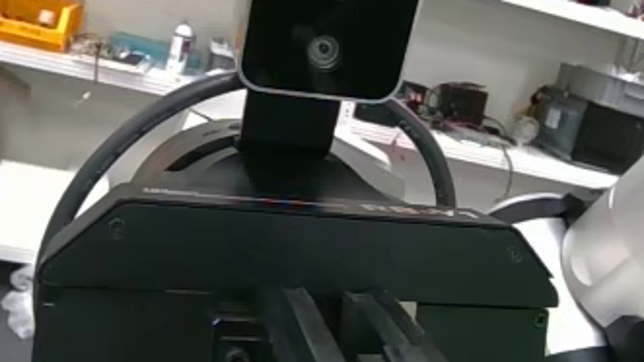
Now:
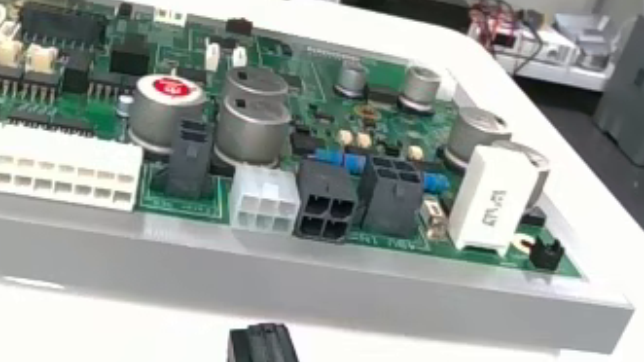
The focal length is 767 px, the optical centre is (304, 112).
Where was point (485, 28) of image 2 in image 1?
hidden
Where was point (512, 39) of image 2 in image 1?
hidden
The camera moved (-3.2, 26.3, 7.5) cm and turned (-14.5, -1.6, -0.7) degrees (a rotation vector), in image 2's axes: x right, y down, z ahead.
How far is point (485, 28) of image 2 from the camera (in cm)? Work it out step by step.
Same point in image 1: hidden, so can't triangulate
Estimated depth ≈ 288.6 cm
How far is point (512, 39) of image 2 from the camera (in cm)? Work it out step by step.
Same point in image 1: hidden, so can't triangulate
Estimated depth ≈ 290.0 cm
